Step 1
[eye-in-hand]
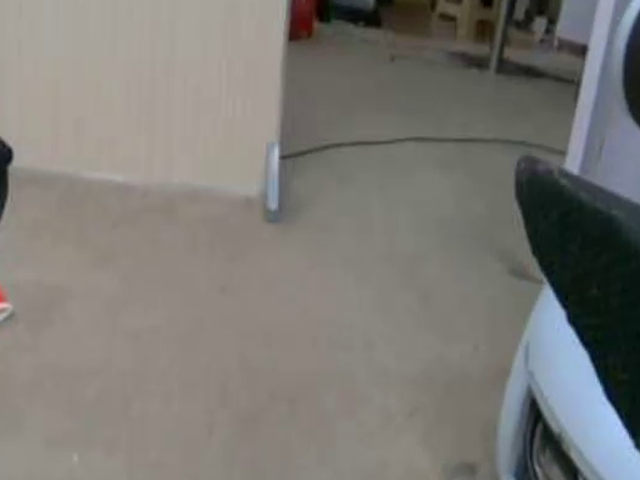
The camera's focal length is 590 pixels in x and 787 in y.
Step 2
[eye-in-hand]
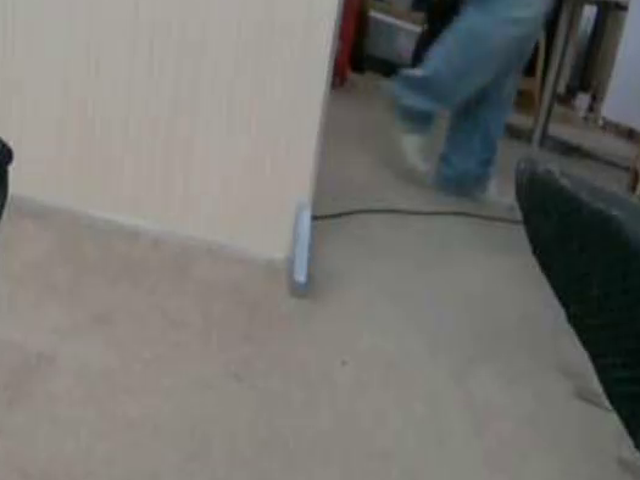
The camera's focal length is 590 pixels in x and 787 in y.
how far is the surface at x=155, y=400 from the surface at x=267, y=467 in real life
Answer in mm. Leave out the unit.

178

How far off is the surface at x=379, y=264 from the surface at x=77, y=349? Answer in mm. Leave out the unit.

765

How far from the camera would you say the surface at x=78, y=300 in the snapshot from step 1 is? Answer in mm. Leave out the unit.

1007

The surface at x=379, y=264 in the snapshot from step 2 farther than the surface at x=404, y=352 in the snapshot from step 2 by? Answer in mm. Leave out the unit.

311

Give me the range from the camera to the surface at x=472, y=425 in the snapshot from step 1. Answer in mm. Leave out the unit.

937

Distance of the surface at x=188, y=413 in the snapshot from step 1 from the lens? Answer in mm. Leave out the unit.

839

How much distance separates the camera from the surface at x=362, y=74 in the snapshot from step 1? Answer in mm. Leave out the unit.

2850

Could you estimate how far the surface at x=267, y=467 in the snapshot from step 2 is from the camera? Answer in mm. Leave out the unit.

806

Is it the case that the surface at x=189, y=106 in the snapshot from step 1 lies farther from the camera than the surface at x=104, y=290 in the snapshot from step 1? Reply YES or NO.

YES

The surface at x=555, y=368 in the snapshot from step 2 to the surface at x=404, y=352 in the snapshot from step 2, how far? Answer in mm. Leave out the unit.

318

